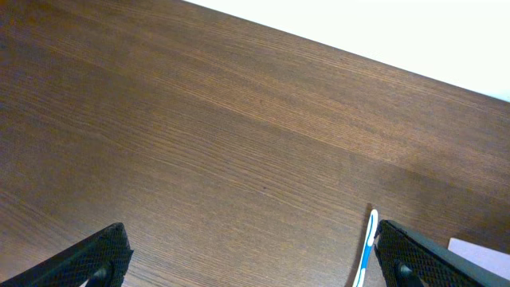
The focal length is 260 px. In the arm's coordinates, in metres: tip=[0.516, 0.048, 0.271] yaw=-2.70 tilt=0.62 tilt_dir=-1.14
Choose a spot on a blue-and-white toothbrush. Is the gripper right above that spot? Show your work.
Blue-and-white toothbrush: at (374, 216)
Spot straight below the gripper: (254, 199)
Error right in the image ~ 0.171 m
Error up in the image ~ -0.024 m
Image right, in the arm's axes = (cos(yaw), sin(yaw)) = (cos(-2.70), sin(-2.70)) = (-0.904, -0.427)
Image up, in the arm's axes = (-sin(yaw), cos(yaw)) = (0.427, -0.904)
Move = error right * image right + error up * image up = 0.171 * (-0.904, -0.427) + (-0.024) * (0.427, -0.904) = (-0.165, -0.051) m
Target = tip + move = (0.516, 0.048) + (-0.165, -0.051) = (0.351, -0.003) m
Distance to move = sqrt((-0.165)**2 + (-0.051)**2) = 0.173 m
Lined up (within 0.02 m)? 0.173 >= 0.02, so no
